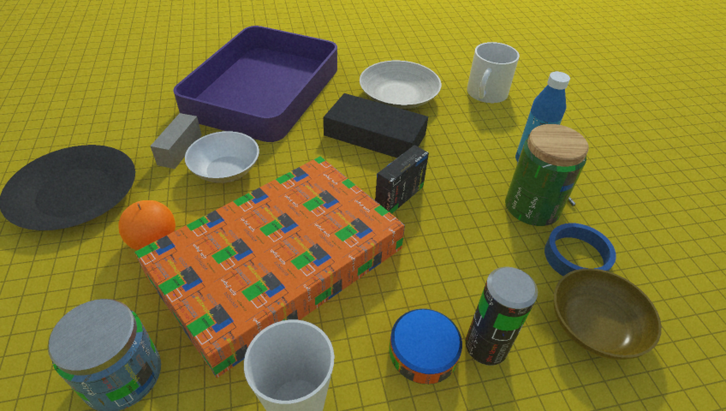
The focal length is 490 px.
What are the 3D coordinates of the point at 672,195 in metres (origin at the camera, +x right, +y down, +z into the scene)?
(0.516, -0.016, 0.810)

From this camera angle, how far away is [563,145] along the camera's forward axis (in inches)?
26.46

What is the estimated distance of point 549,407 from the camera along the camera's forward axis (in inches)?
21.92

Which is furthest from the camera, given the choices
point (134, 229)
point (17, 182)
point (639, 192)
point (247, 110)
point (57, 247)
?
point (247, 110)

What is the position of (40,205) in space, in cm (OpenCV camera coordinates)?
(-49.3, 0.1, 74.3)

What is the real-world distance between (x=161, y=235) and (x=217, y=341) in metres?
0.20

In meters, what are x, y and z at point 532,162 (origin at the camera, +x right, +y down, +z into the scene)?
(0.237, -0.060, 0.679)

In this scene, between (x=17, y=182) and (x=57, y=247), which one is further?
(x=17, y=182)

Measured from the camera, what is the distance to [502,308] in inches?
19.74

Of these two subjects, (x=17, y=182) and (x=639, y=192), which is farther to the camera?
(x=639, y=192)

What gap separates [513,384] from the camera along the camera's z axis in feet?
1.89

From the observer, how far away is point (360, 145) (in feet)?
2.86

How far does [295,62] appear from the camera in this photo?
3.488 feet

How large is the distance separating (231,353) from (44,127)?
623 mm

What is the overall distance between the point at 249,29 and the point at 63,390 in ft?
2.60

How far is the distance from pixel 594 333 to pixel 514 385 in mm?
135

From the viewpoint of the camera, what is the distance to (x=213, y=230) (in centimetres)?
65.6

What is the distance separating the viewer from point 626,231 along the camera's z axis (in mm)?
750

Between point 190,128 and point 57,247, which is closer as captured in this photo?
point 57,247

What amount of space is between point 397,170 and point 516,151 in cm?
28.1

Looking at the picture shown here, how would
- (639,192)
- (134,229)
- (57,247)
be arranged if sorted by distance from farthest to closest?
(639,192) → (57,247) → (134,229)

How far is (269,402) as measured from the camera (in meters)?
0.45

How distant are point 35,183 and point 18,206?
2.19 inches
